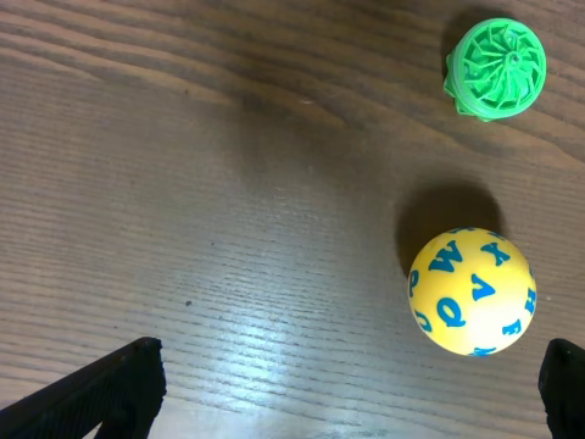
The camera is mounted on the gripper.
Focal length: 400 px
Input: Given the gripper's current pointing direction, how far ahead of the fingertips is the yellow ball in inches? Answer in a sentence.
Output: The axial distance from the jaws to the yellow ball is 3.1 in.
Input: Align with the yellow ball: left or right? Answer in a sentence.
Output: To grasp the yellow ball, the jaws have to slide right.
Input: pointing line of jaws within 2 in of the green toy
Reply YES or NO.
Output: NO
